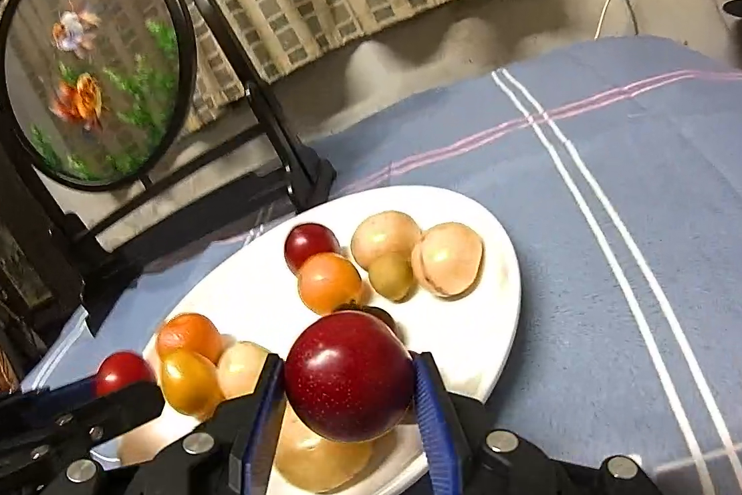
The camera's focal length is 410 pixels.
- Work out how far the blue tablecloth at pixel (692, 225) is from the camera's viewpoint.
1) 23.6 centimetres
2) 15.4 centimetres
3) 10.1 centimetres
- 2) 15.4 centimetres
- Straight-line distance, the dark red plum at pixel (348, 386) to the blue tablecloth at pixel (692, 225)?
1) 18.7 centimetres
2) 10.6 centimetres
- 1) 18.7 centimetres
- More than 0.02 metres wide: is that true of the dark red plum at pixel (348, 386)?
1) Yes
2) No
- 1) Yes
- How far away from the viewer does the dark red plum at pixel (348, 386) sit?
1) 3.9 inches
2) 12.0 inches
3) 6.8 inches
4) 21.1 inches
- 1) 3.9 inches
